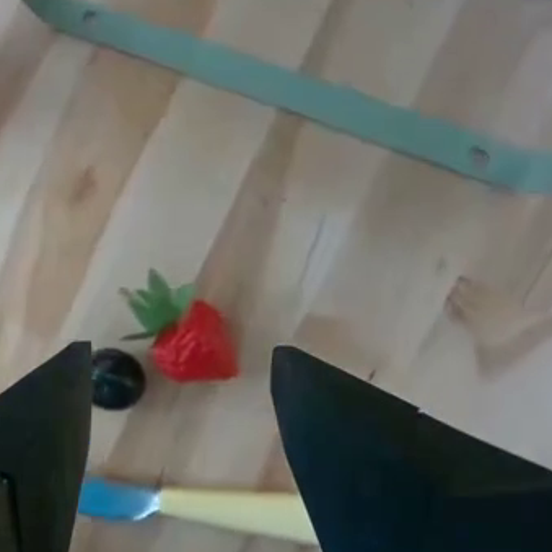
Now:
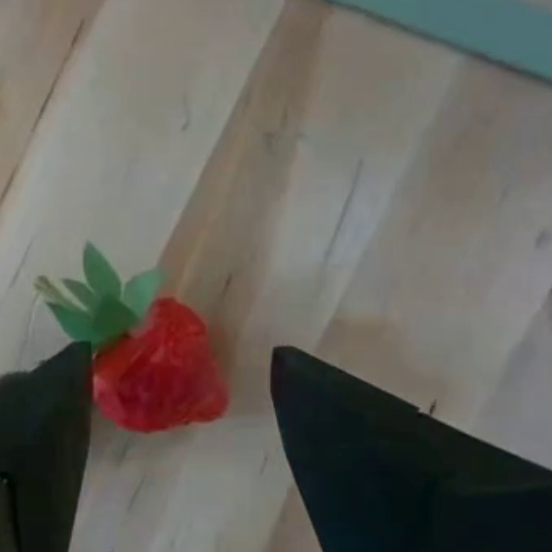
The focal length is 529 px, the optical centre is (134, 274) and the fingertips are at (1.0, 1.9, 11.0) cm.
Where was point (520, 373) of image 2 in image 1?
[428, 352]
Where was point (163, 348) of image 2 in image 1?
[197, 331]
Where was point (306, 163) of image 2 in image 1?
[288, 218]
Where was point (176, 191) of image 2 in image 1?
[206, 234]
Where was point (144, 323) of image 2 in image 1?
[185, 315]
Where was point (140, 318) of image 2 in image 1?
[183, 312]
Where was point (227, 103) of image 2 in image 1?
[237, 180]
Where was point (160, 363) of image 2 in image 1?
[194, 340]
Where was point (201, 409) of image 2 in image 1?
[221, 371]
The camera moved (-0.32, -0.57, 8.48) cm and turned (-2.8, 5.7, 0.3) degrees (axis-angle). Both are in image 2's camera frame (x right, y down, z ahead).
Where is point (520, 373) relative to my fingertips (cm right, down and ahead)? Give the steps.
Match in image 1: (428, 352)
Lens distortion: small
Corrected for the turn = (428, 352) rotated by (2.8, -5.7, -0.3) degrees = (361, 321)
Parallax in x = 361 - 520 = -159 px
Pixels from centre = 361 - 134 = 227 px
Depth = (focal length · move right - pixels from centre · move ahead) / parallax = (529 · (-0.32) - 227 · 8.48) / (-159) = (-169.28 - 1924.96) / (-159) = -2094.24 / (-159) = 13.2 cm
Right of the camera ≈ 9.8 cm
Down from the camera ≈ 2.5 cm
Offset = (right, down, depth) - fingertips = (9.8, 2.5, 13.2) - (1.0, 1.9, 11.0) = (8.8, 0.6, 2.2) cm
If I closed now, would that point be between the fingertips? no
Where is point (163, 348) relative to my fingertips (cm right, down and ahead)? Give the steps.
Match in image 1: (197, 331)
Lens distortion: small
Corrected for the turn = (197, 331) rotated by (2.8, -5.7, -0.3) degrees = (144, 304)
Parallax in y = 304 - 348 = -44 px
Pixels from centre = 304 - 274 = 30 px
Depth = (focal length · move down - pixels from centre · move ahead) / parallax = (529 · (-0.57) - 30 · 8.48) / (-44) = (-301.53 - 254.4) / (-44) = -555.93 / (-44) = 12.6 cm
Right of the camera = (x - centre x) · depth / focal length = (163 - 134) · 12.6 / 529 = 0.7 cm
Down from the camera = (y - centre y) · depth / focal length = (348 - 274) · 12.6 / 529 = 1.8 cm
Offset = (right, down, depth) - fingertips = (0.7, 1.8, 12.6) - (1.0, 1.9, 11.0) = (-0.3, -0.1, 1.6) cm
If I closed now, would that point be between the fingertips? no
